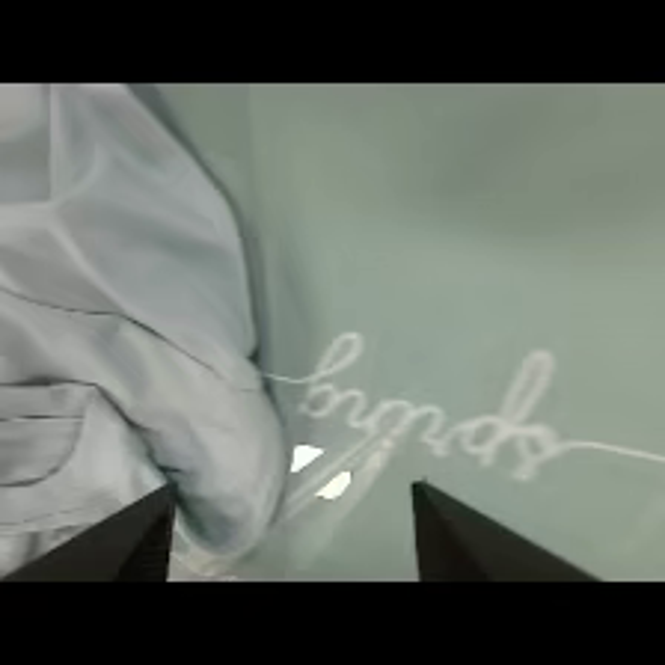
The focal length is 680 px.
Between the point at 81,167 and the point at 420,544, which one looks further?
the point at 81,167

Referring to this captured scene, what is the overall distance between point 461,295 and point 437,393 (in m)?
0.04

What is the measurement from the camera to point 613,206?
0.583ft

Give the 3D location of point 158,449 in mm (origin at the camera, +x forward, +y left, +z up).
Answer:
(321, 61, -38)

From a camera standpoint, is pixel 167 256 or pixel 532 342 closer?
pixel 532 342

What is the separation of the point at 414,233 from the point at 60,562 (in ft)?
0.46

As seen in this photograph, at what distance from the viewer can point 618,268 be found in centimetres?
18.1

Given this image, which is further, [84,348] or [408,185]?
[84,348]

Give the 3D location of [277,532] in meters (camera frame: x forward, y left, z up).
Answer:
(0.305, 0.005, -0.073)

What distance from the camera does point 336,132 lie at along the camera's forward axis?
0.22 meters

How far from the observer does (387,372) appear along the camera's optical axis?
0.24 m

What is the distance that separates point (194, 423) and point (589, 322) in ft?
0.57

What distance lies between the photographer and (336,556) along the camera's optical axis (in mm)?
286

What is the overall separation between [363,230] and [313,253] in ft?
0.08

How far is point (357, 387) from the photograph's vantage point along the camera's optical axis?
0.25 metres

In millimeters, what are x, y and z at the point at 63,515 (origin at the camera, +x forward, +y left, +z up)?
(343, 113, -73)

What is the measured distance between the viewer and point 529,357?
0.668ft

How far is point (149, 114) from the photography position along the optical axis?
0.866 ft

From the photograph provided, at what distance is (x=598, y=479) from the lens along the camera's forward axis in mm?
202

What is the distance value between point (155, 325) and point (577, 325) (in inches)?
6.41

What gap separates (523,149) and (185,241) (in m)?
0.14
